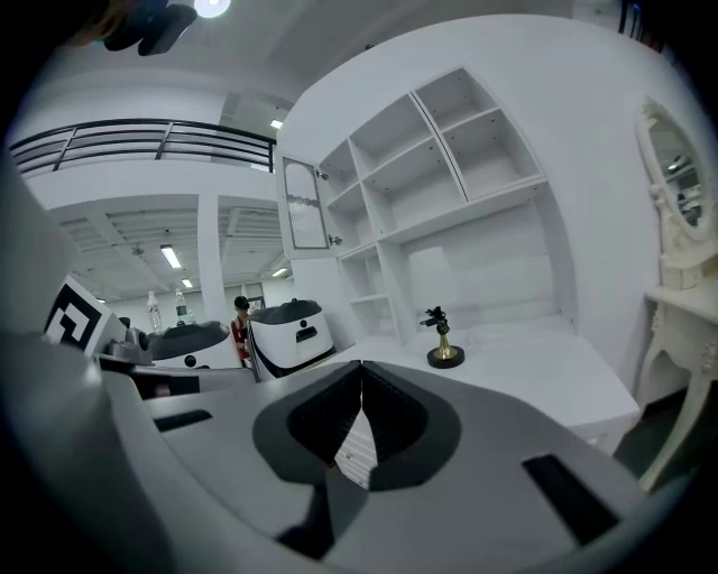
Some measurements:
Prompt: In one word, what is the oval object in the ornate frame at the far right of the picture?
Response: mirror

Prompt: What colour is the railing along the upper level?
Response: black

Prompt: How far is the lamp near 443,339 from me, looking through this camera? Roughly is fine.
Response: 522 mm

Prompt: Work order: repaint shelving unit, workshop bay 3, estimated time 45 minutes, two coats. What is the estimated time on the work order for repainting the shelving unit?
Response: 45 minutes

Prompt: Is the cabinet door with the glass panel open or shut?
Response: open

